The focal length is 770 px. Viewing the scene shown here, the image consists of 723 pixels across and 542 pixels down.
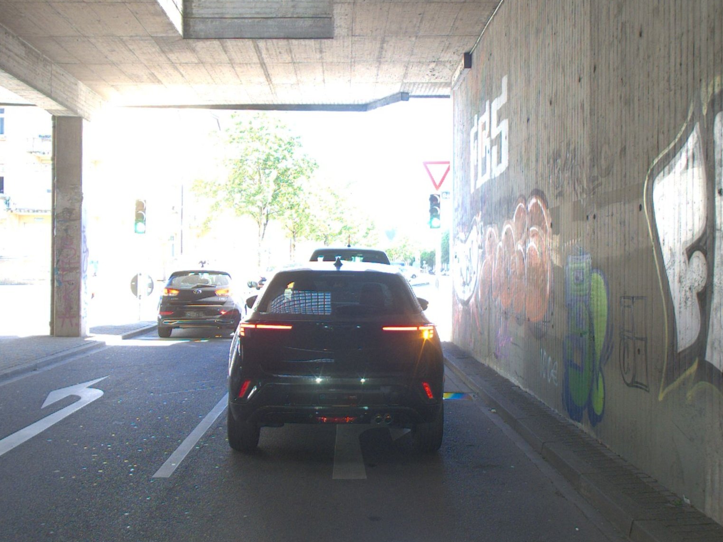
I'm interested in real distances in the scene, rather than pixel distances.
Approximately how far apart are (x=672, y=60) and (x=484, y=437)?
11.4ft

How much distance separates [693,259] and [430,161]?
47.0 ft

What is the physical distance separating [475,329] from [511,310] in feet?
8.41

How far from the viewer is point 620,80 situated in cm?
610

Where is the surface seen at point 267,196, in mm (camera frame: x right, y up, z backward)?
(-6441, 4859, -52576)

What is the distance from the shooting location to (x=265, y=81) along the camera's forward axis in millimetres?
14640

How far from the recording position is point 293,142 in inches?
2199

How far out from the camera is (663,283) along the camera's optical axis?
5.31m

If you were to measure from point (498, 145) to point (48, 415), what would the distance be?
665 cm

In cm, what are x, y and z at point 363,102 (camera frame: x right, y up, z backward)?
(5, 349, -1663)

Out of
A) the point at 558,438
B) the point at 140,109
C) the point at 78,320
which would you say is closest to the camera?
the point at 558,438

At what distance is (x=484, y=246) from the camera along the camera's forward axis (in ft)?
38.4

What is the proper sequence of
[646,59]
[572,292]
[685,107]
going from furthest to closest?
[572,292], [646,59], [685,107]

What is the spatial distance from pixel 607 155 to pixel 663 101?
3.64 feet

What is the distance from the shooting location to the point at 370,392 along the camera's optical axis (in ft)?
18.8

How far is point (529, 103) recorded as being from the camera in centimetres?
900

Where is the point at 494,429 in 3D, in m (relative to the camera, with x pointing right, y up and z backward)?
(1.25, -1.42, -7.21)

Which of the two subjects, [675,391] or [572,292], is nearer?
[675,391]

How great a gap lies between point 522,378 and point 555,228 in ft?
7.41

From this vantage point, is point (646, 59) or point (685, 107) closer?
point (685, 107)

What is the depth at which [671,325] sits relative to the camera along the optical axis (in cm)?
518

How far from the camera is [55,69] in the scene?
13.2m

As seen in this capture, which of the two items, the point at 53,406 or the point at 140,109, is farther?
the point at 140,109
